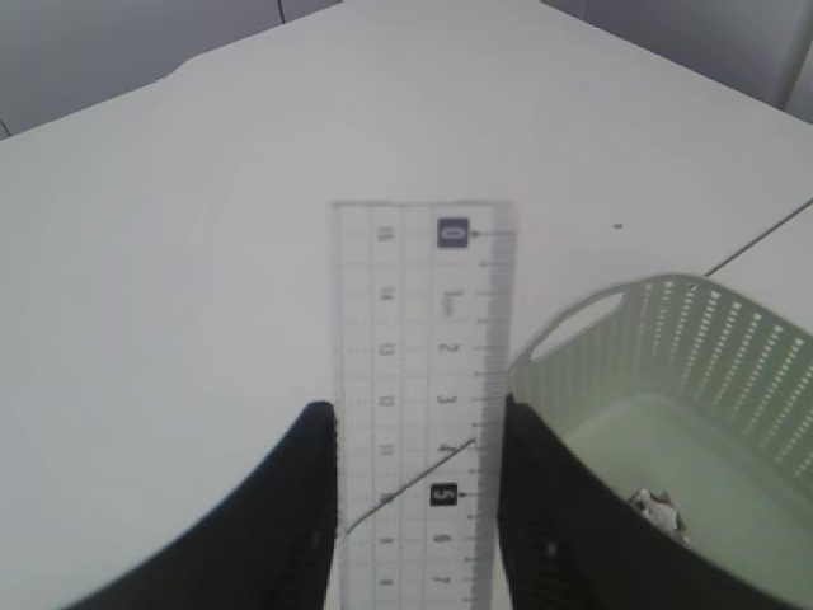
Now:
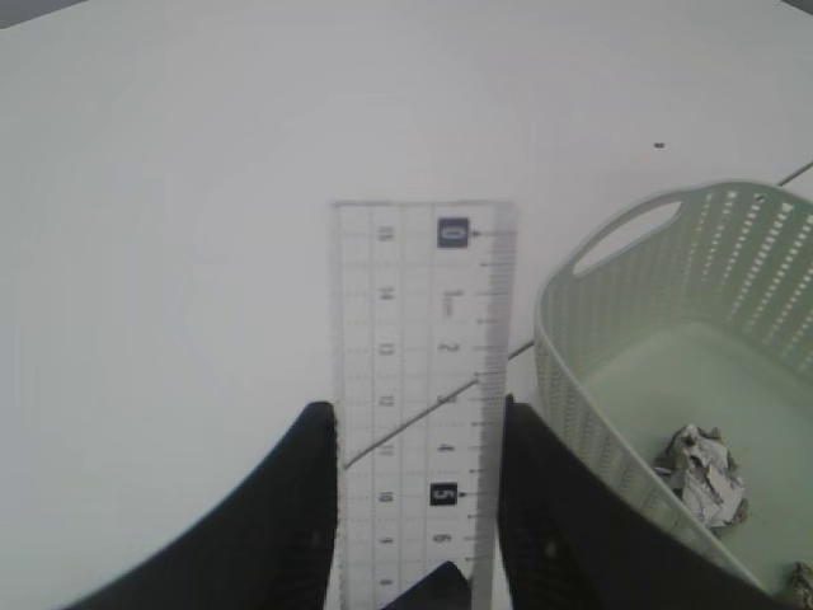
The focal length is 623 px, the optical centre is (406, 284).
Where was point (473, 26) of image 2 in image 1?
[451, 117]
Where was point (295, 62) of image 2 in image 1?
[291, 155]
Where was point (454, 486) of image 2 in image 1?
moved
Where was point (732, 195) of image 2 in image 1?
[669, 284]
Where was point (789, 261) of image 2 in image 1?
[723, 339]
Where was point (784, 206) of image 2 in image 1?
[713, 294]
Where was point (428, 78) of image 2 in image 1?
[411, 167]
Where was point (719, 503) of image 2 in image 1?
hidden
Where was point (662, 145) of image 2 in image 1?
[620, 225]
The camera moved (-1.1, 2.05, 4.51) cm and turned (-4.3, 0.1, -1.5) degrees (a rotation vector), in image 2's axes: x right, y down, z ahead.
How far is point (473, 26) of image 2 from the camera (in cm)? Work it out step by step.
Same point in image 1: (451, 117)
Lens distortion: small
Without the rotation = (451, 117) rotated by (4.3, -0.1, 1.5) degrees = (456, 67)
Disparity in y = 67 - 26 = 41 px
Pixels from centre = 67 - 284 = -217 px
Depth = (focal length * move down - pixels from centre * move ahead) / disparity = (623 * 2.05 - (-217) * 4.51) / 41 = (1277.15 - (-978.67)) / 41 = 2255.82 / 41 = 55.0 cm
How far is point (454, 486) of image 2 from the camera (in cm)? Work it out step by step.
Same point in image 1: it moved, so can't triangulate
Estimated depth ~ 12.0 cm
